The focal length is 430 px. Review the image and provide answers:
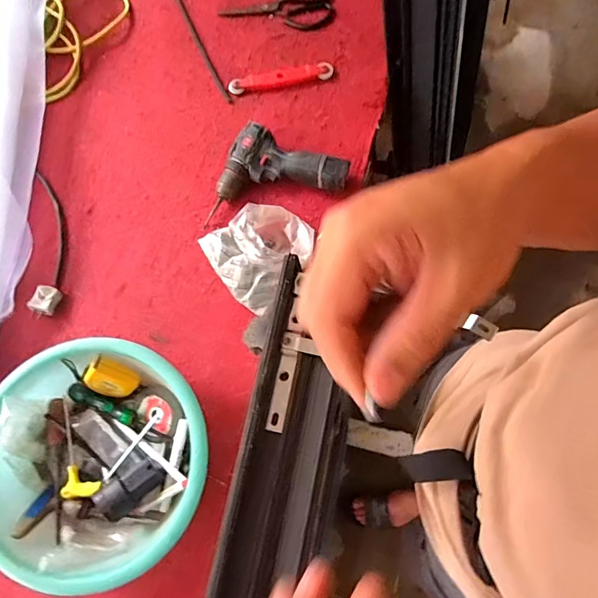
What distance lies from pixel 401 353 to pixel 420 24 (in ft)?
2.554

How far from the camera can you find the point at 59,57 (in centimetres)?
90.7

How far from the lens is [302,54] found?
2.875 feet

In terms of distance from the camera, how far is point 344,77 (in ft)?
2.793

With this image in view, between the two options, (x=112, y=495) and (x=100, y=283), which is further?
(x=100, y=283)

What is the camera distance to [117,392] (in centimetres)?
64.5

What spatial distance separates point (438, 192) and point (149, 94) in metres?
0.842

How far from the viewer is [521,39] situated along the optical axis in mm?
2016

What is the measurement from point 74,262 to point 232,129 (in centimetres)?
37.2

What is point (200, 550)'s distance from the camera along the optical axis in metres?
0.593

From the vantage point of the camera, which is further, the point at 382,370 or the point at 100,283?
the point at 100,283

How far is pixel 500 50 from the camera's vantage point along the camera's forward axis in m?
1.978

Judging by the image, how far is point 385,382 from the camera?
20.3cm

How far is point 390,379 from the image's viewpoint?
20.3 centimetres

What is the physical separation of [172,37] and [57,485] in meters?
0.857

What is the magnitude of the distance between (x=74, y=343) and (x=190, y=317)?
178 mm

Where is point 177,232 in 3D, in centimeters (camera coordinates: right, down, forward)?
(-21.3, -11.4, 77.6)

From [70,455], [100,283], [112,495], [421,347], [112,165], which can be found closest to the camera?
[421,347]

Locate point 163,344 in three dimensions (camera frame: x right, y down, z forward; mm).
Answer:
(-221, 77, 702)

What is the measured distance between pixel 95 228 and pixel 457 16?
2.265 ft

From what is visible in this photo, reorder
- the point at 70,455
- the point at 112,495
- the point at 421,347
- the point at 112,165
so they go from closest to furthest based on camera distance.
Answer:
the point at 421,347 → the point at 112,495 → the point at 70,455 → the point at 112,165

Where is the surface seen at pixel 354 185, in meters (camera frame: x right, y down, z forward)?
(0.096, -0.193, 0.765)

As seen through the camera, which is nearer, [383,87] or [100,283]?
[100,283]
